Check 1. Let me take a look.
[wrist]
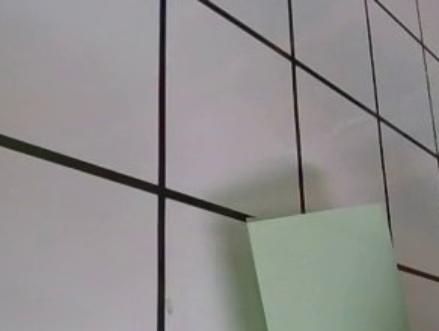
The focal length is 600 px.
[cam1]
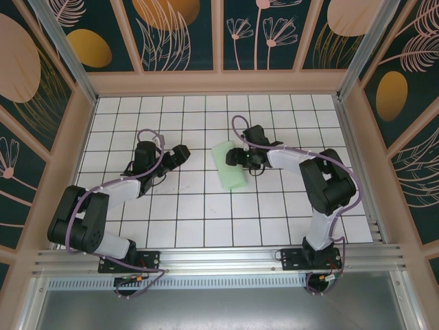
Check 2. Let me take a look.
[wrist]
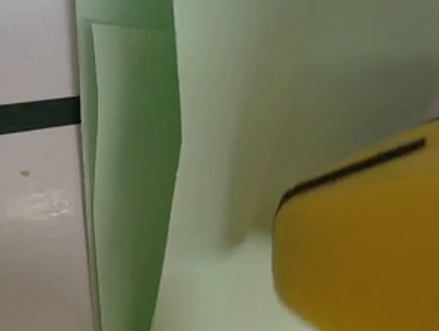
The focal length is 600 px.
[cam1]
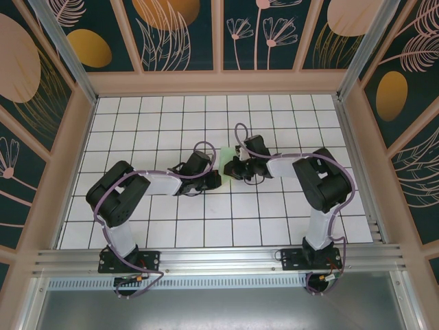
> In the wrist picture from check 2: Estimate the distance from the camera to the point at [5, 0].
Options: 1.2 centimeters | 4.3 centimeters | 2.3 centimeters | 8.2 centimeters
8.2 centimeters
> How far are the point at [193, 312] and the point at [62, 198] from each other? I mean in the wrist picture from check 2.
2.9 centimeters
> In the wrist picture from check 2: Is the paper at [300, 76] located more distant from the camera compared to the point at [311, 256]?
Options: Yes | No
Yes
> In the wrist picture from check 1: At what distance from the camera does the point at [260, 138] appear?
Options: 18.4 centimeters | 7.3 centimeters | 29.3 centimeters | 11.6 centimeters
29.3 centimeters
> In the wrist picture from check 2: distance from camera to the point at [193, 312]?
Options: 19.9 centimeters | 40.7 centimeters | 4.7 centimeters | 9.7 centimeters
9.7 centimeters
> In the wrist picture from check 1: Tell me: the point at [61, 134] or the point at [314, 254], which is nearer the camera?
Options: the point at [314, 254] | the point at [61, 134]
the point at [61, 134]
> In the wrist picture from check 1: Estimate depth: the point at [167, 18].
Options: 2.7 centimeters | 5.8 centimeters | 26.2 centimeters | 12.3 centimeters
26.2 centimeters
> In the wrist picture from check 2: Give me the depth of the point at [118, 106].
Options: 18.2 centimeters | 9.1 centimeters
9.1 centimeters
